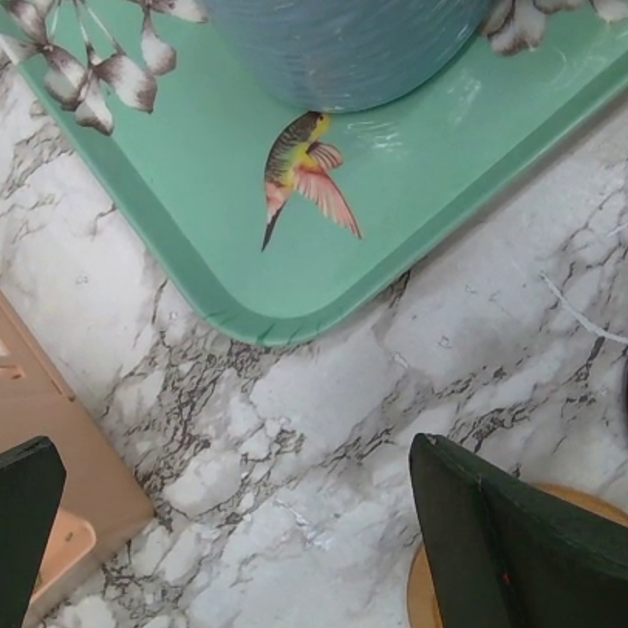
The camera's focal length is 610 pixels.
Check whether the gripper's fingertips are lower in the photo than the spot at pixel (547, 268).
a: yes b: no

a: yes

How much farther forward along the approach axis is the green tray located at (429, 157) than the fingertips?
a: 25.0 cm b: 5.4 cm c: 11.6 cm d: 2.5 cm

c: 11.6 cm

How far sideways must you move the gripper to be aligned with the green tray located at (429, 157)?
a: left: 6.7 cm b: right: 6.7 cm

b: right: 6.7 cm

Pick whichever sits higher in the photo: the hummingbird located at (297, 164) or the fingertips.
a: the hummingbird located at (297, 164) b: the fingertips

a: the hummingbird located at (297, 164)

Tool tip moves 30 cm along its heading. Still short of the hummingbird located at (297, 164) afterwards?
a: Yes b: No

b: No

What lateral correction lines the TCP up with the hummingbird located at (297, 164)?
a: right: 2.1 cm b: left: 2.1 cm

a: right: 2.1 cm

